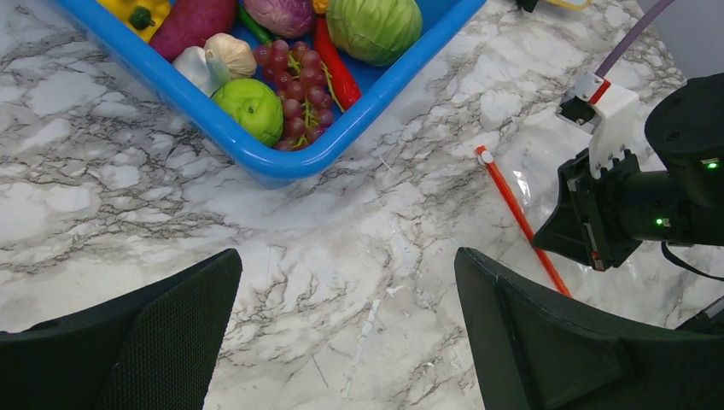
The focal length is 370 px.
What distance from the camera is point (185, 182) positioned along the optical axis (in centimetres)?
33.7

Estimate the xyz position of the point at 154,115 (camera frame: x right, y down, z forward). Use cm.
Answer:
(-19.9, -8.9, 34.8)

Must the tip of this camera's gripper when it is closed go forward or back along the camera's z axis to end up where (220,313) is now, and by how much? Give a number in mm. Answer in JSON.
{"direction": "back", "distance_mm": 21}

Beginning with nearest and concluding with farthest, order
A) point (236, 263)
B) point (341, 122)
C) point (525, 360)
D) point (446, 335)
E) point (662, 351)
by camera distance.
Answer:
point (662, 351)
point (525, 360)
point (236, 263)
point (341, 122)
point (446, 335)

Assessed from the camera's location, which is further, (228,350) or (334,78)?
(334,78)

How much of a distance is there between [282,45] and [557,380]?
0.37 metres

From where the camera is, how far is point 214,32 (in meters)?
0.35

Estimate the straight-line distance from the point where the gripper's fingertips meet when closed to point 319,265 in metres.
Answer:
0.20

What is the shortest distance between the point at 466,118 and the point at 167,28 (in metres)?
0.33

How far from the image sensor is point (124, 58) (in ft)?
0.77

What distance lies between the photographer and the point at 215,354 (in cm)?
12.5

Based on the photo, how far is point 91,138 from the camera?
1.071ft

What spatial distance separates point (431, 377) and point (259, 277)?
0.606ft

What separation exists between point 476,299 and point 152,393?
0.10 m

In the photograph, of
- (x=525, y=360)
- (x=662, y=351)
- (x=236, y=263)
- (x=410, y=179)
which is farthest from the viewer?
(x=410, y=179)

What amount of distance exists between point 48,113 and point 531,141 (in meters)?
0.51

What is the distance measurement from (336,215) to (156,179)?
16.7 centimetres

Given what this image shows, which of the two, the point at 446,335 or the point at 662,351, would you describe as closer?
the point at 662,351

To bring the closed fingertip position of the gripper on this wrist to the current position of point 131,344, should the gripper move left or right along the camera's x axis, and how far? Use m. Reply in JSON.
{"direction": "left", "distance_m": 0.043}

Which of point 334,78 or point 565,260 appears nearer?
point 334,78

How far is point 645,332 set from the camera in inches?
2.53

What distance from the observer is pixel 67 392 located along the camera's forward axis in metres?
0.06

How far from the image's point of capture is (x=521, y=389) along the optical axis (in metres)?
0.09

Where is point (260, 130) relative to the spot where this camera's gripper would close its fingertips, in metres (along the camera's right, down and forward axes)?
(-0.080, -0.085, 0.159)

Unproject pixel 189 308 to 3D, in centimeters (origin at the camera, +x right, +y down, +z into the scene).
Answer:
(-5.0, 2.8, 10.6)

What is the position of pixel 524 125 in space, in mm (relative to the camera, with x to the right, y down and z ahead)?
(204, -108, 472)

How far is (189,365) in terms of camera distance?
0.10 meters
